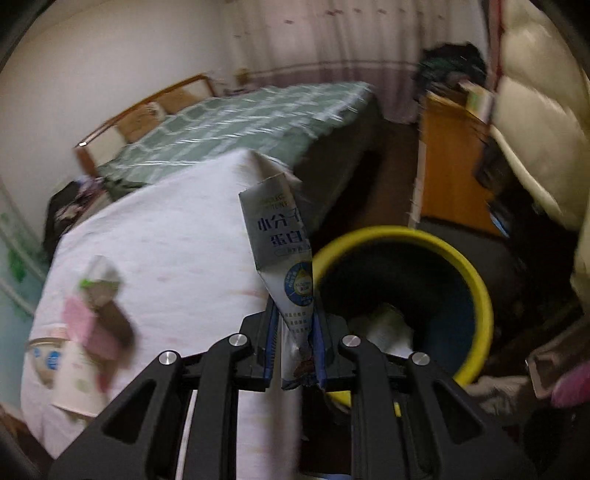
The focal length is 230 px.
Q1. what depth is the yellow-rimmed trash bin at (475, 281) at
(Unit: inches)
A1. 8.5 inches

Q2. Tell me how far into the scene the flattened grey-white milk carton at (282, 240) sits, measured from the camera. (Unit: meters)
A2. 0.091 meters

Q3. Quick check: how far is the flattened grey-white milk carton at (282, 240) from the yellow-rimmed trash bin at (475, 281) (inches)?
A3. 10.7 inches

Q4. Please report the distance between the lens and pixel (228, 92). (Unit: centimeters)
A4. 277.7 centimeters

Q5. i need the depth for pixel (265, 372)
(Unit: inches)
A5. 2.6 inches

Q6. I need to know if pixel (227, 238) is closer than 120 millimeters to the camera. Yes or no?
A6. no

